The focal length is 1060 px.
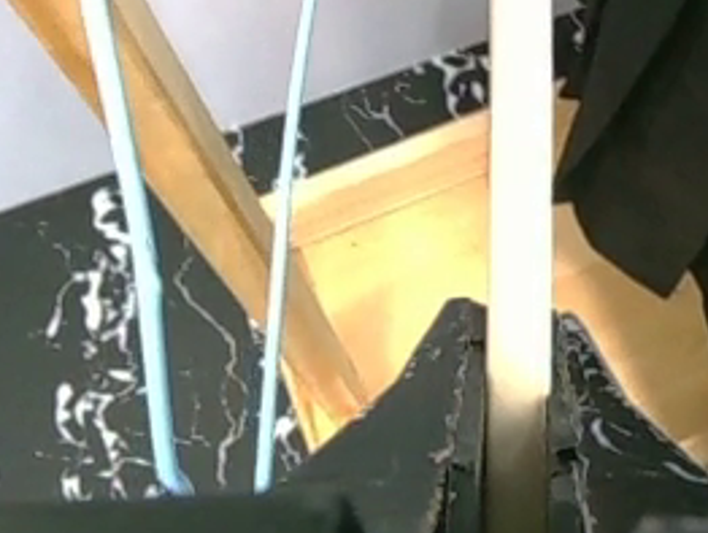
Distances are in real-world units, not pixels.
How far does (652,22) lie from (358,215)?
0.918 ft

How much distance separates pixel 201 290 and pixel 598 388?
0.55m

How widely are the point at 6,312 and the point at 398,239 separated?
235 mm

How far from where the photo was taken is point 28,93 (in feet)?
1.99

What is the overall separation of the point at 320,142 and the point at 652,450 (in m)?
0.60

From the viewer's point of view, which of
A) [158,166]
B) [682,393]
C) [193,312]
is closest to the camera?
[158,166]

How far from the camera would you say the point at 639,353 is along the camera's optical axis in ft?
1.89

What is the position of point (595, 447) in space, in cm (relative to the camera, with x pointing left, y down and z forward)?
(-2.2, 1.7, 9.5)

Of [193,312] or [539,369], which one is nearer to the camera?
[539,369]

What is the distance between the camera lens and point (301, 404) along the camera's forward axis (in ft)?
1.82

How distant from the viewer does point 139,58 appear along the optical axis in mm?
241

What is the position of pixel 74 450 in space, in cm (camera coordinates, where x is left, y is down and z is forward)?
(15.1, 10.1, 62.6)

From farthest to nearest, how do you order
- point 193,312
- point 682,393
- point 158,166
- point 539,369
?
point 193,312 > point 682,393 > point 158,166 > point 539,369

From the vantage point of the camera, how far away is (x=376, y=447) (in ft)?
0.31

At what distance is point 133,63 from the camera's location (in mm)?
240

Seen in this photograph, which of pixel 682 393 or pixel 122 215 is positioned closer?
pixel 682 393

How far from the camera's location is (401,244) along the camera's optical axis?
2.078ft

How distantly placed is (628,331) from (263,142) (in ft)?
0.86

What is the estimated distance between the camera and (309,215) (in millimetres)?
618

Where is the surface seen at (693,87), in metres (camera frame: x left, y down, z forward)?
(-0.129, -0.068, 0.387)

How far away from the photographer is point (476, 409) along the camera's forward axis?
113mm

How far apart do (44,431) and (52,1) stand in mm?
462

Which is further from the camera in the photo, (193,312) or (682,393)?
(193,312)
